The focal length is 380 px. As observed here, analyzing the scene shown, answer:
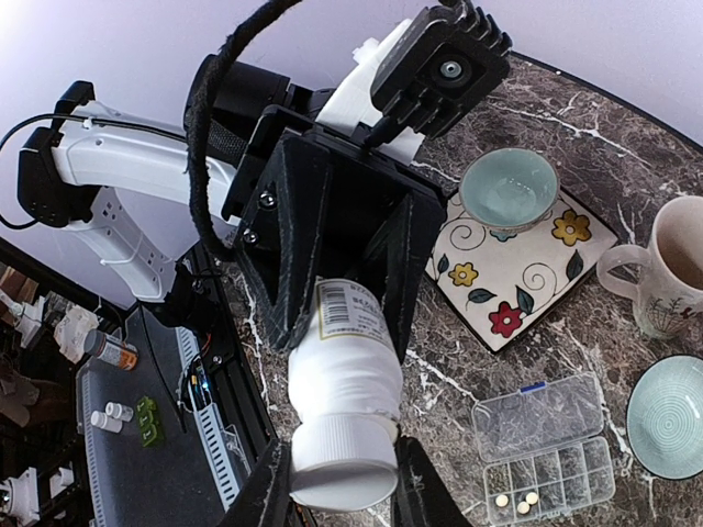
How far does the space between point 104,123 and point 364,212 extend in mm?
243

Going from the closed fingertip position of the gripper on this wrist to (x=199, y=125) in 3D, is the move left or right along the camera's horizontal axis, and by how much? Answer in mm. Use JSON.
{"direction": "left", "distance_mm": 48}

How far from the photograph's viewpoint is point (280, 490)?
74mm

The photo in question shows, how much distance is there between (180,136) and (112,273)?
0.581 metres

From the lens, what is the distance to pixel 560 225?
1.324ft

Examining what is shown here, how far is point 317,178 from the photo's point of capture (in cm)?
13.8

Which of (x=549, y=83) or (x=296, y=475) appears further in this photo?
(x=549, y=83)

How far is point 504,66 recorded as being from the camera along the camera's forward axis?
110 mm

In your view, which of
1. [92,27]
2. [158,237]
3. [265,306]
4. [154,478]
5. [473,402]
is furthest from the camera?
[158,237]

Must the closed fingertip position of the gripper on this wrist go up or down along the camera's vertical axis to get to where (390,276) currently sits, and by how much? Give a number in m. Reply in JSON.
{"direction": "up", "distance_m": 0.047}

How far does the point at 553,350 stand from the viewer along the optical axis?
13.91 inches

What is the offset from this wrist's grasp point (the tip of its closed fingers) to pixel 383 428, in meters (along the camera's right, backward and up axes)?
(0.010, 0.007, 0.011)

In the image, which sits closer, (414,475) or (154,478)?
(414,475)

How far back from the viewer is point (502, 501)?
0.298 meters

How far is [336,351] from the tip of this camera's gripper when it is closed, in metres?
0.029

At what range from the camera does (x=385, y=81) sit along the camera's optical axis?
126mm

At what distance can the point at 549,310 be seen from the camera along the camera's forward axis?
365mm

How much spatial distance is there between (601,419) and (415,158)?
458mm

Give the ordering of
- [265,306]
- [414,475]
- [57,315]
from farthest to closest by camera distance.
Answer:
[57,315]
[265,306]
[414,475]

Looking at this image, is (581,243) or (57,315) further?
(57,315)

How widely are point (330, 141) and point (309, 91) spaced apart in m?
0.123

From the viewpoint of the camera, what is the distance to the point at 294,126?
163 millimetres

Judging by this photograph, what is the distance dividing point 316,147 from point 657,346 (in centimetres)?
39.6

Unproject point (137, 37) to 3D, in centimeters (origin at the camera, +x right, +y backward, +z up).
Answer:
(-32.0, -45.9, 35.6)

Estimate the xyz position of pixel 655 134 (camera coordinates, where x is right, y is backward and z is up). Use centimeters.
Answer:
(45.3, -38.9, 18.7)

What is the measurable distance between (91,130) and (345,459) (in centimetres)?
30.9

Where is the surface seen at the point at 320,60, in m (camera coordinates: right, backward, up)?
(-0.039, -0.627, 0.375)
